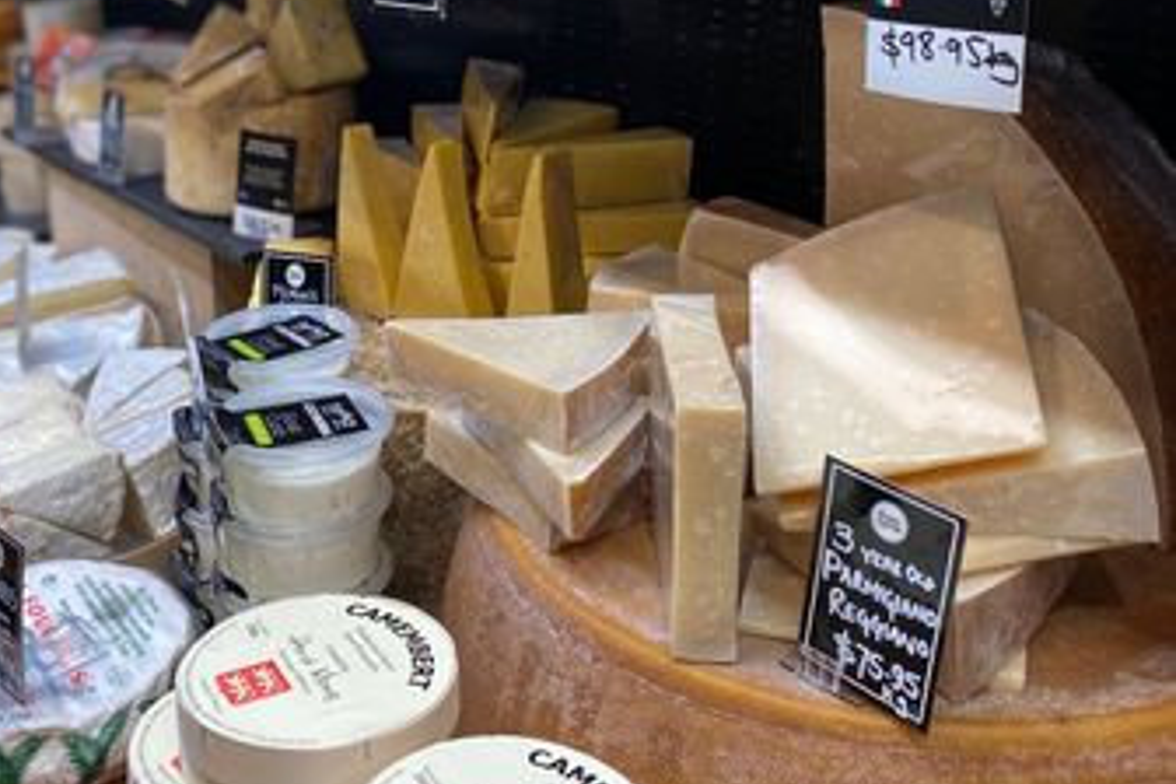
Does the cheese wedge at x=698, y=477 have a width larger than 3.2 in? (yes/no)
No
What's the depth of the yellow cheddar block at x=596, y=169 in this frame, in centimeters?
106.6 cm, roughly.
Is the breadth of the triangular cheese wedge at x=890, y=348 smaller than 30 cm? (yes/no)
Yes
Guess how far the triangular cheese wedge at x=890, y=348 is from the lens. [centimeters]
Looks like 72.8 cm.
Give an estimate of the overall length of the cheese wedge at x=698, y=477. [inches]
Probably 5.4 in.
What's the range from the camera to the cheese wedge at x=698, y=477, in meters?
Its depth is about 0.708 m.
